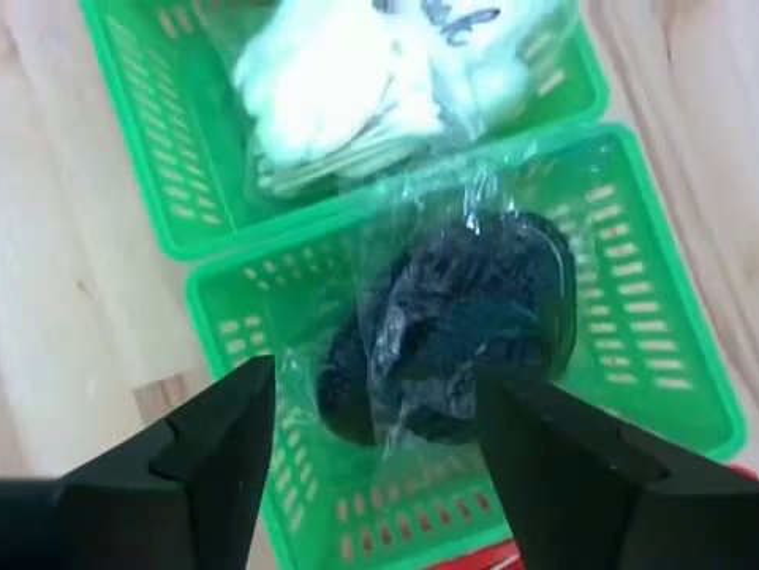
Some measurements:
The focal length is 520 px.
To be level with the green basket @ <642, 301>, the gripper must still advance 68 millimetres.
The lateral move that lines the hand up with the green basket @ <642, 301> is 99 millimetres to the right.
